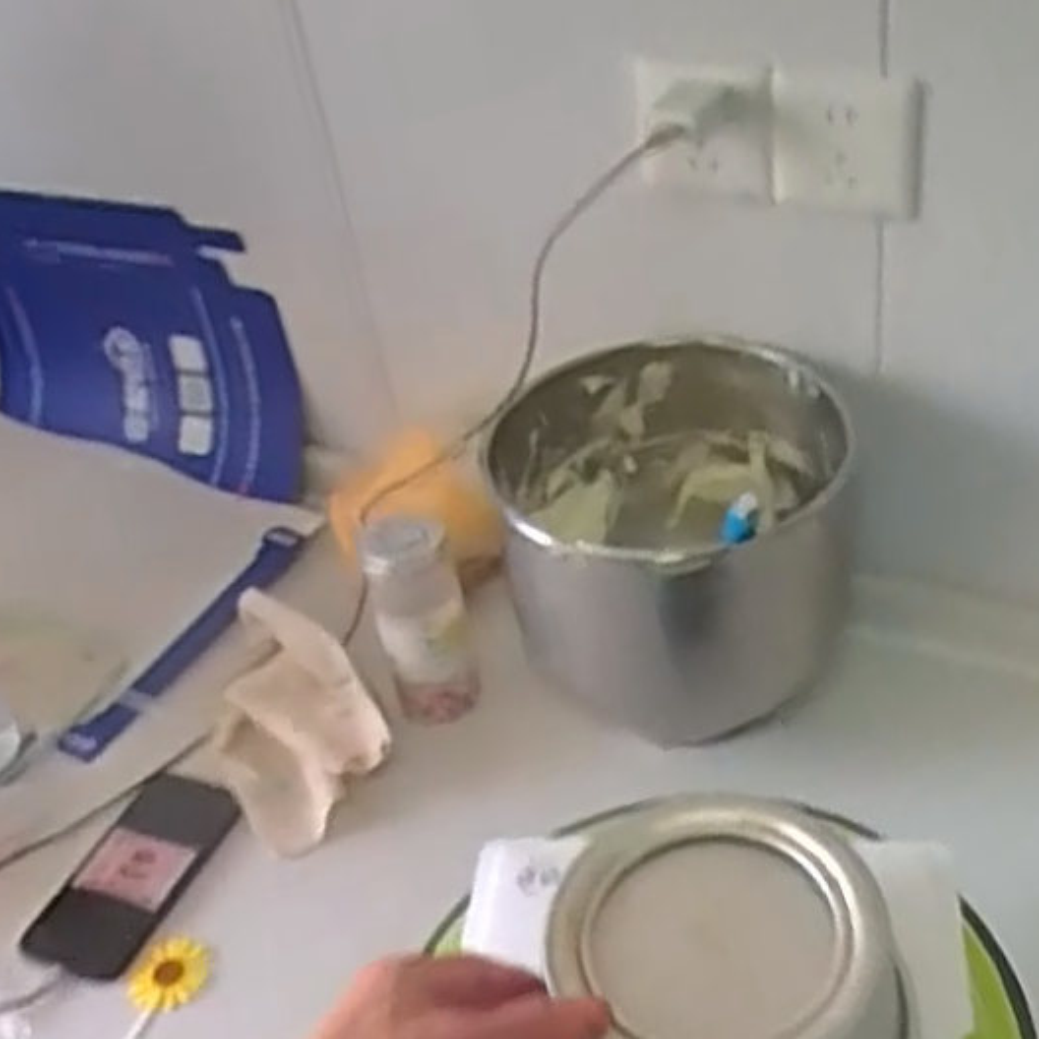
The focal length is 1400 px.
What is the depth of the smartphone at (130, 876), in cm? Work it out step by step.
Edge pixels: (211, 784), (61, 968)
True span parallel to the image plane ≈ 15.0 cm
Apparent span = √((211 − 61)² + (968 − 784)²) = 237 px
Depth = focal length × true span / apparent span = 1400 × 15.0 / 237 = 88.6 cm
